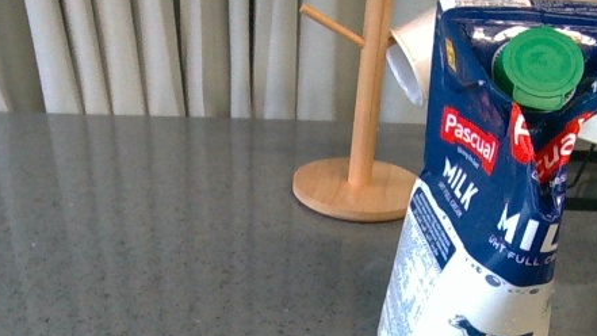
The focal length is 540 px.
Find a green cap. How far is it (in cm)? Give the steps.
Location: (539, 64)
Edge pixels: (504, 44), (573, 90)
Apparent size = sqrt((573 - 504)^2 + (90 - 44)^2) = 83 px
True size: about 3.0 cm
Distance from the camera = focal length * true size / apparent size = 540 * 3.0 / 83 = 19.5 cm
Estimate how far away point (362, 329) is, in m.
0.349
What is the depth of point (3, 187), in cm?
52.4
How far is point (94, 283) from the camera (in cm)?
38.6
